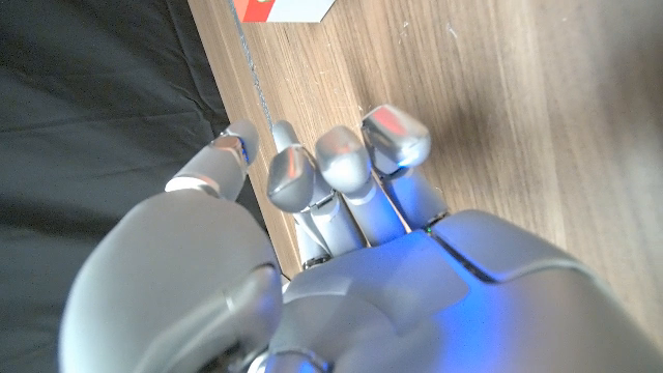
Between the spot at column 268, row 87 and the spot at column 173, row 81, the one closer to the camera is the spot at column 268, row 87.
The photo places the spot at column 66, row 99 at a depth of 0.46 m.
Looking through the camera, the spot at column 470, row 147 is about 0.15 m away.
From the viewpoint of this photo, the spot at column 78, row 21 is 0.48 m away.
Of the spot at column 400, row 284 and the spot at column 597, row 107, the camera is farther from the spot at column 597, row 107.
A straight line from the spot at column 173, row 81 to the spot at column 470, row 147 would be 0.65 m long.
